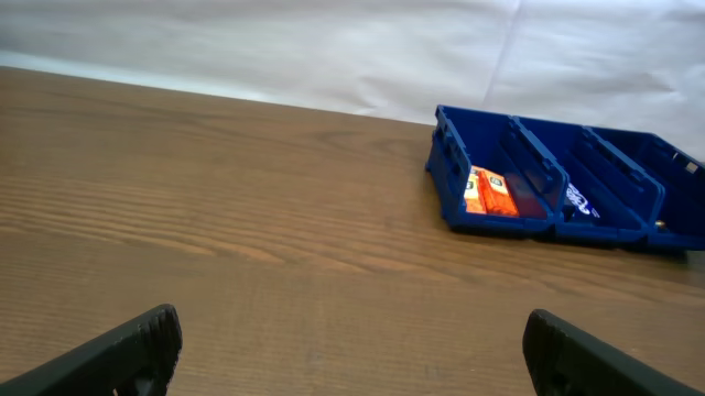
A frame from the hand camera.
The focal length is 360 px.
remaining TCP advance to the orange box at (500, 205) (centimetres): 28.3
the orange box at (500, 205) left-right relation to gripper: right
